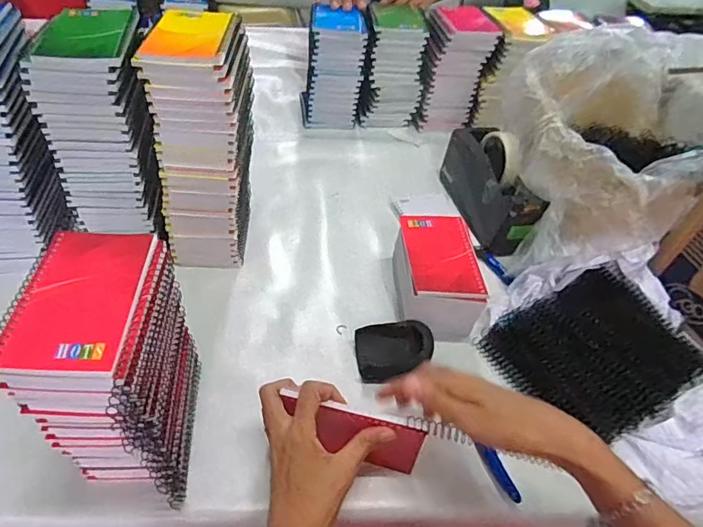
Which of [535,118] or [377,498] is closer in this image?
[377,498]

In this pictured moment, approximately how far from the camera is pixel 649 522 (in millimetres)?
346

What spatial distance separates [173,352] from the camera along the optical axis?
0.406 metres

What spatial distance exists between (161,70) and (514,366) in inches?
19.20

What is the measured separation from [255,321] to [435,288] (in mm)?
214

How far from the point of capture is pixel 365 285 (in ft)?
2.070

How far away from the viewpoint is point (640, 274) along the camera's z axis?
0.631 metres

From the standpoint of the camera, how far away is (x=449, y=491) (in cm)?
46.1

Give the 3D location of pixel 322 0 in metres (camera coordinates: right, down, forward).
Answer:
(-0.057, -0.463, 0.836)

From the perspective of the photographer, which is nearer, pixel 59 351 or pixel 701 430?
pixel 59 351

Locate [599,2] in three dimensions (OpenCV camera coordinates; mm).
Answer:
(876, -944, 1853)

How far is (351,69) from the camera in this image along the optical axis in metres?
0.816

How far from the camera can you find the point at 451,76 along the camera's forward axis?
2.826ft

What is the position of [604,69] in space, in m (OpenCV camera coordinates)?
(0.338, -0.266, 0.702)

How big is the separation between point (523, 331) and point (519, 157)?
246 millimetres

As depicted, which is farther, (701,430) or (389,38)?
(389,38)

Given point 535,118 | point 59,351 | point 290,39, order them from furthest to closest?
point 290,39 → point 535,118 → point 59,351

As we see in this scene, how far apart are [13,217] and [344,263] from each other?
0.413 m

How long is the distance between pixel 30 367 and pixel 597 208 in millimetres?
566

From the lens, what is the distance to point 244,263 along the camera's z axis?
62.8 cm

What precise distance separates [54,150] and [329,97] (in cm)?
49.3

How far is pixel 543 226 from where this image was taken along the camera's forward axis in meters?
0.611

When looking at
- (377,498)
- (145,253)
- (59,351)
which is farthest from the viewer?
(377,498)
